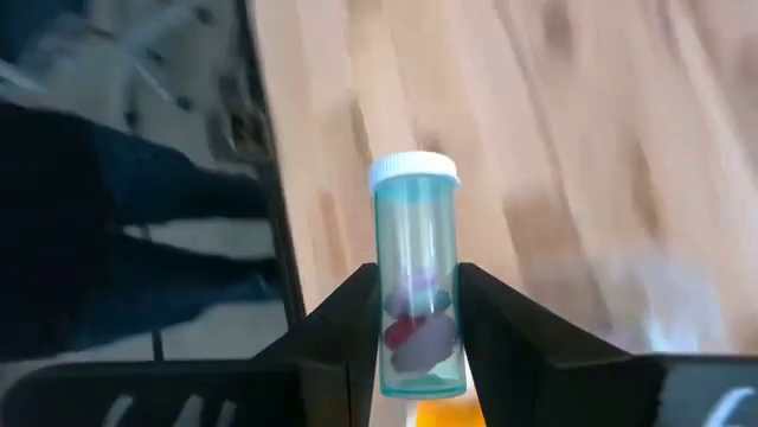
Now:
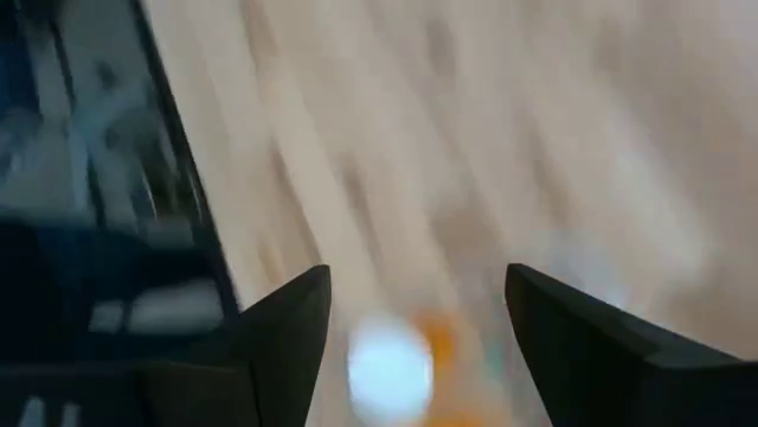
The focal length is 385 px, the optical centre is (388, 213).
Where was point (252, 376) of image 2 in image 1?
on the gripper
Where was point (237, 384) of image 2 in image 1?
on the gripper
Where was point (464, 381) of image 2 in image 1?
hidden
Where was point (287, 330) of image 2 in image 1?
on the gripper
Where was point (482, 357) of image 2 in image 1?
hidden
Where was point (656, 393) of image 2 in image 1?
on the gripper
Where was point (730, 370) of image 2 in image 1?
on the gripper
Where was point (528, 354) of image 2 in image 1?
on the gripper
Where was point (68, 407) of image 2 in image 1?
on the gripper
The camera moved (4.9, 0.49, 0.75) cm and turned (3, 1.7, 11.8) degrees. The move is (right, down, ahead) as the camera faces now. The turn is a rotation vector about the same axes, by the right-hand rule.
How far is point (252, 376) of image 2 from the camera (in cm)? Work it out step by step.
In image 1: it moves with the camera, so can't triangulate
Depth by eye ≈ 5.8 cm
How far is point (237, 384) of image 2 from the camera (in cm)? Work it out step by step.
In image 1: it moves with the camera, so can't triangulate
Depth by eye ≈ 5.4 cm
